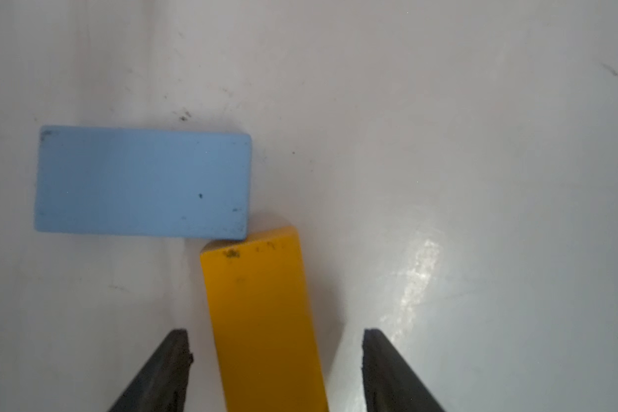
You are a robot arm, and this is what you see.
Distance of the yellow block at (x=256, y=287) from the gripper fingertips?
0.7 inches
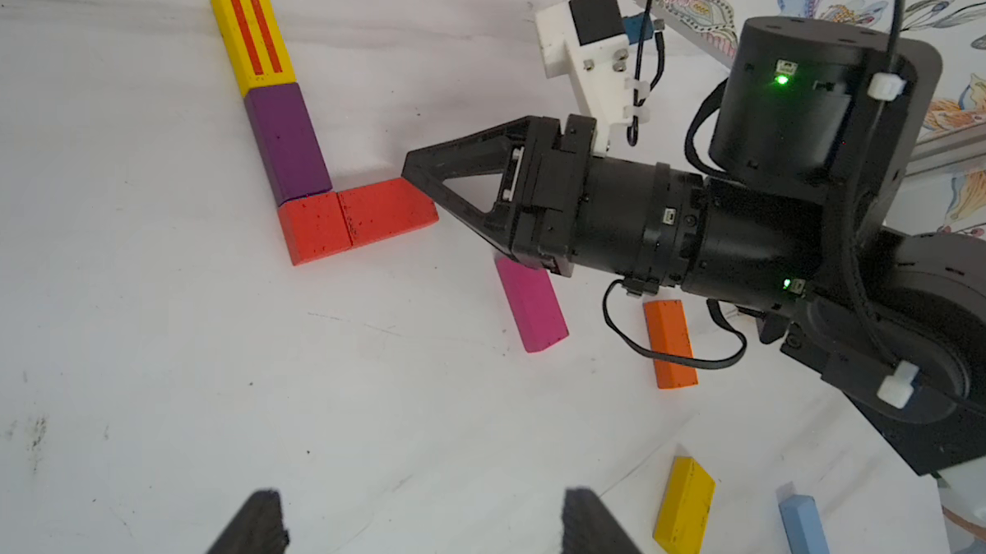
Distance of the purple block at (x=275, y=105) from the gripper fingertips?
9.4 inches
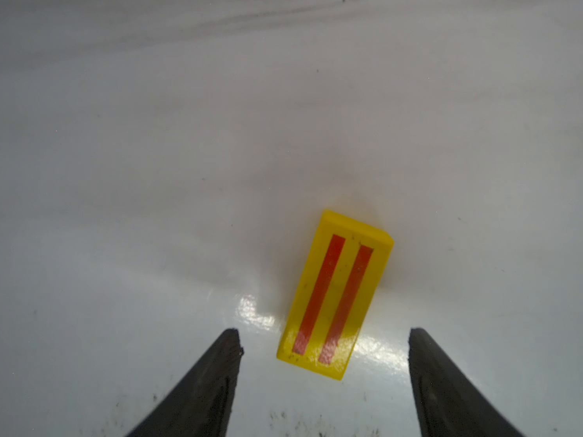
Distance of the yellow block at (x=350, y=250) from the gripper fingertips?
1.3 inches
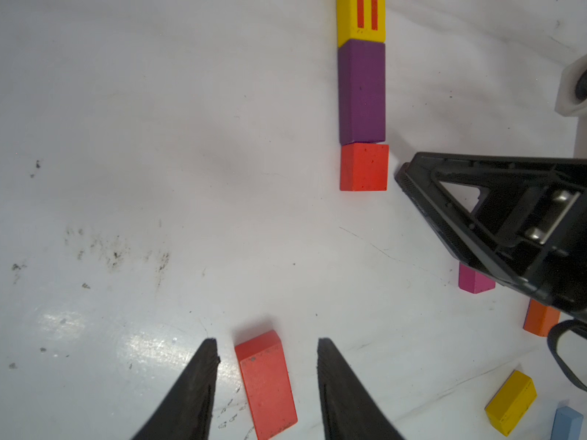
Distance of the red wooden block at (x=363, y=158) from the gripper fingertips?
4.9 inches
